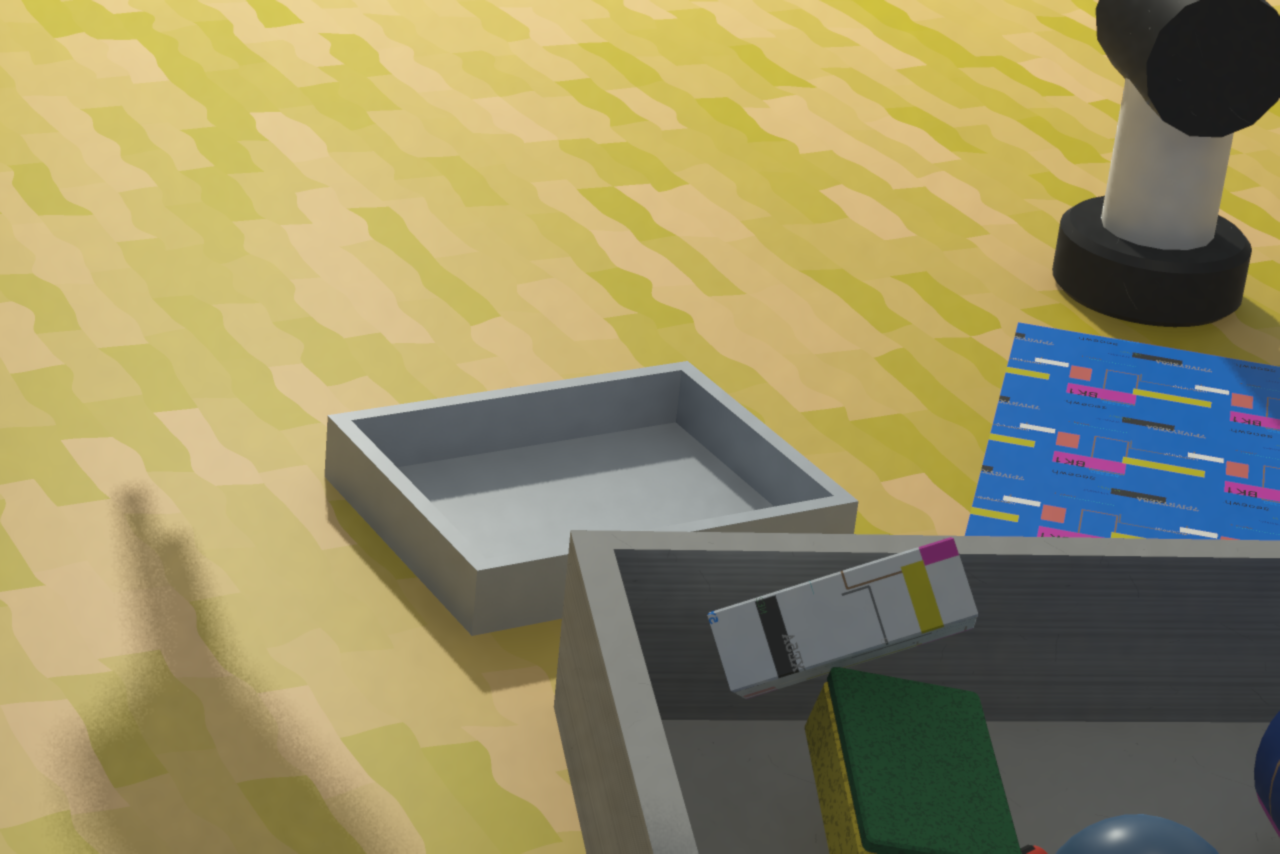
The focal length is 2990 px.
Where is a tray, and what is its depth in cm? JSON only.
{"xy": [562, 470], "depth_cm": 128.5}
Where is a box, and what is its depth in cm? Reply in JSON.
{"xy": [844, 619], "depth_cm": 98.9}
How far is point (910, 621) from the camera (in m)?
0.987
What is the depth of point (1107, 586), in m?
1.111
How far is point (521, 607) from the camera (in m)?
1.164
